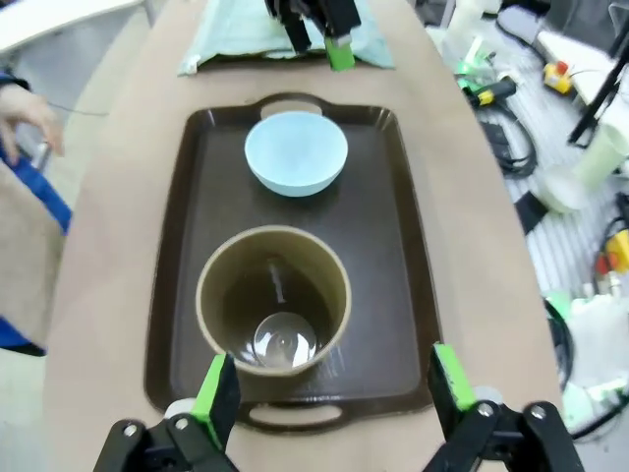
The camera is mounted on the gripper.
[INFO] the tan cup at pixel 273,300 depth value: 12.5 inches.
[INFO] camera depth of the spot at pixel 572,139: 23.3 inches.
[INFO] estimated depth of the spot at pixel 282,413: 11.9 inches.
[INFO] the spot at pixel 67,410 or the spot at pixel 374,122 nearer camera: The spot at pixel 67,410.
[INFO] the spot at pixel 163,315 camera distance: 13.2 inches.
